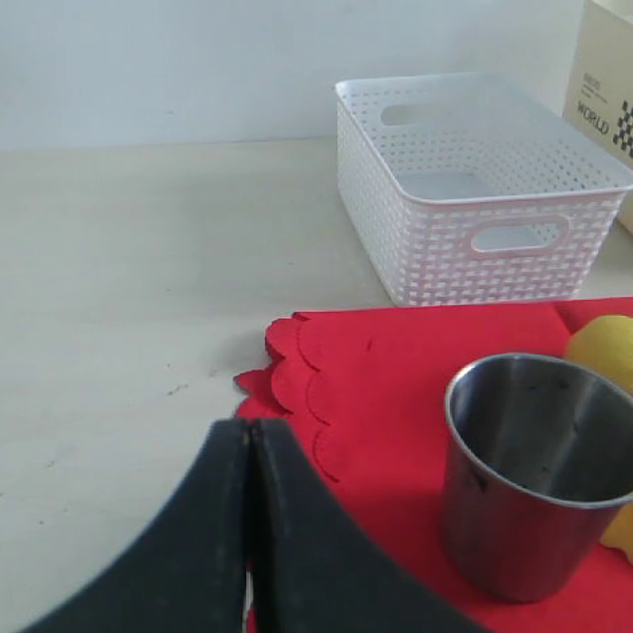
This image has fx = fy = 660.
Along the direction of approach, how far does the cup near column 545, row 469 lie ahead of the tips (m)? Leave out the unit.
0.150

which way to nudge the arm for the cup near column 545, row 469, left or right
right

